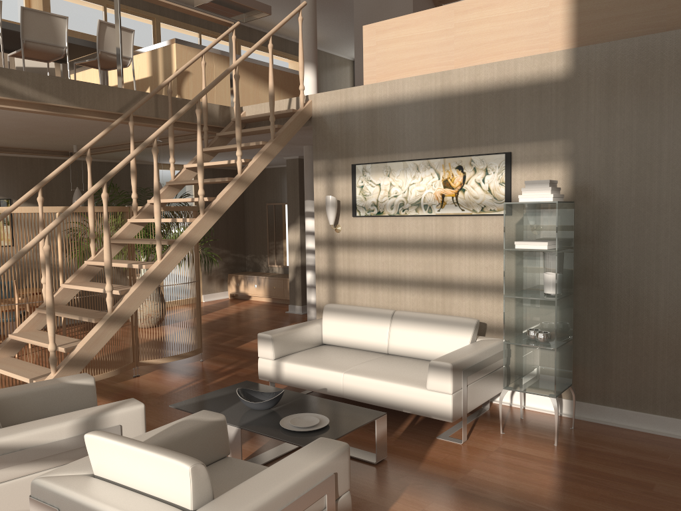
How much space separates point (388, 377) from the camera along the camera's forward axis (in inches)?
163

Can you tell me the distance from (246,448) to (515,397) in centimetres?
216

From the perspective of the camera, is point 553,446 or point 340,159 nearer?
point 553,446

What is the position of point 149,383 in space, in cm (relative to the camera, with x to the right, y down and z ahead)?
(-177, 119, 547)

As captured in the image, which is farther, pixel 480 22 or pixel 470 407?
pixel 480 22

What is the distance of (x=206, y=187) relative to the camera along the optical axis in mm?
10486

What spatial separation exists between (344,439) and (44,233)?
7.82 ft

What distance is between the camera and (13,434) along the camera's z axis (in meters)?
2.68

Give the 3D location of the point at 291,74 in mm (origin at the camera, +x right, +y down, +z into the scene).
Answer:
(-709, -2617, 8549)

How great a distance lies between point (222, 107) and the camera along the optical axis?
6.24 m

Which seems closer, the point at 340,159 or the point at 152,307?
the point at 340,159

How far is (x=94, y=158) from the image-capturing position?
8.61 metres

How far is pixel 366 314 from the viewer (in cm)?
497

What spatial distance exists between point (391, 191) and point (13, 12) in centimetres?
638

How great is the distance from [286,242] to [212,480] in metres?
8.13

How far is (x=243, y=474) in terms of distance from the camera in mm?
2623

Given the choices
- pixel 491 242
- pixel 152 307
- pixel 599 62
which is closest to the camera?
pixel 599 62

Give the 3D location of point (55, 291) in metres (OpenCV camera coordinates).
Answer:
(-2.32, 0.30, 4.80)

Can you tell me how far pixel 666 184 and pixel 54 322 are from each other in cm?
413

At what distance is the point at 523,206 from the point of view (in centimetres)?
424

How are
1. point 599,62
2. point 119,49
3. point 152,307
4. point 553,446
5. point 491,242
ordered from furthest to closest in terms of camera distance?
point 152,307, point 119,49, point 491,242, point 599,62, point 553,446

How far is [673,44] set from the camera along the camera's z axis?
3859 millimetres

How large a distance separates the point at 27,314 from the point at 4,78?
3404 mm
